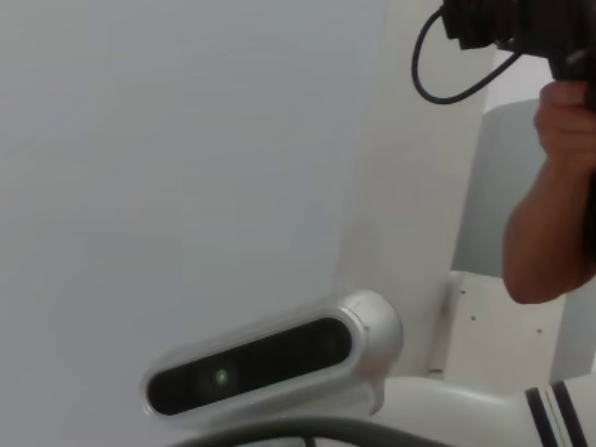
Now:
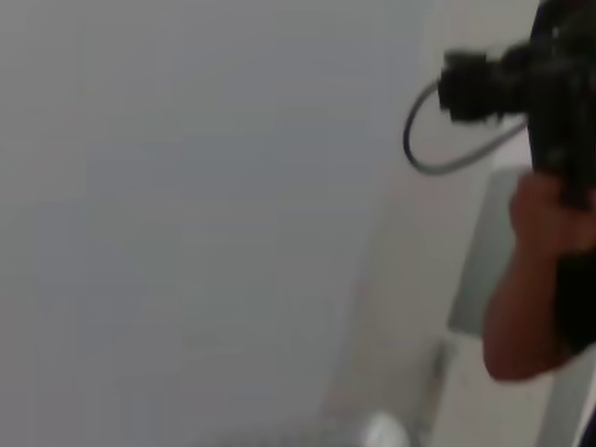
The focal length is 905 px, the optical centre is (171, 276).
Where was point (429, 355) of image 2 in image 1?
[435, 296]
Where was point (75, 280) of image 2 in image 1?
[60, 226]
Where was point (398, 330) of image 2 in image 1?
[402, 273]
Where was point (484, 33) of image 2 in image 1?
out of view
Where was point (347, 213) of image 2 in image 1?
[336, 133]
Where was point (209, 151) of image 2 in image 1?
[187, 80]
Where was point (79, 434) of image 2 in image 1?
[77, 383]
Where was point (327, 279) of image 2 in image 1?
[319, 203]
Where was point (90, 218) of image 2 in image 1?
[70, 160]
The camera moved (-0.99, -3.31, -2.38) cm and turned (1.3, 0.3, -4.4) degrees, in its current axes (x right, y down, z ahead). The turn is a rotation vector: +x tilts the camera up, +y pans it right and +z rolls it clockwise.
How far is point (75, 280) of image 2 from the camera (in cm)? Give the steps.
In image 1: (60, 226)
Lens distortion: small
Corrected for the turn = (60, 226) rotated by (-1.3, -0.3, 4.4) degrees = (59, 238)
Shift in y = 238 - 280 = -42 px
Pixels from centre = 238 - 276 = -38 px
Depth = (focal length * move down - pixels from centre * move ahead) / shift = (905 * (-3.31) - (-38) * (-2.38)) / (-42) = (-2995.55 - 90.44) / (-42) = -3085.99 / (-42) = 73.5 cm
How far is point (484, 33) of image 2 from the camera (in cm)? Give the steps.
In image 1: out of view, so can't triangulate
Estimated depth ~ 165.5 cm
